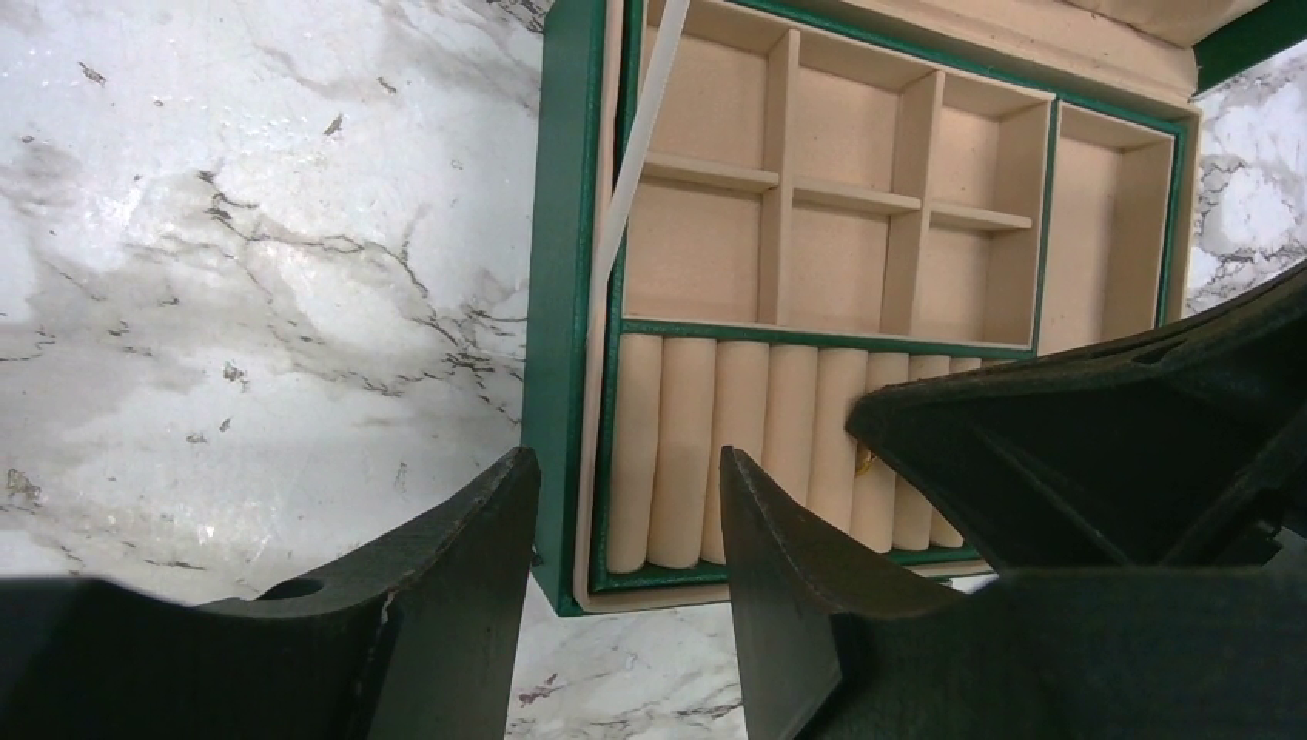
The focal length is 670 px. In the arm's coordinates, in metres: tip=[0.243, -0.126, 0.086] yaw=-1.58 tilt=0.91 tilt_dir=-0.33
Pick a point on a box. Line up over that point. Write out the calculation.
Box: at (914, 207)
Spot straight below the gripper: (601, 451)
Error right in the picture ~ 0.100 m
Error up in the picture ~ 0.069 m
Picture right, in the arm's axes = (cos(yaw), sin(yaw)) = (cos(-1.58), sin(-1.58)) = (-0.009, -1.000)
Picture up, in the arm's axes = (-sin(yaw), cos(yaw)) = (1.000, -0.009)
Move = error right * picture right + error up * picture up = 0.100 * (-0.009, -1.000) + 0.069 * (1.000, -0.009) = (0.068, -0.101) m
Goal = tip + move = (0.243, -0.126) + (0.068, -0.101) = (0.311, -0.227) m
Length of the move = sqrt(0.068**2 + (-0.101)**2) = 0.122 m
Lined up before moving (within 0.02 m)? 0.122 >= 0.02, so no
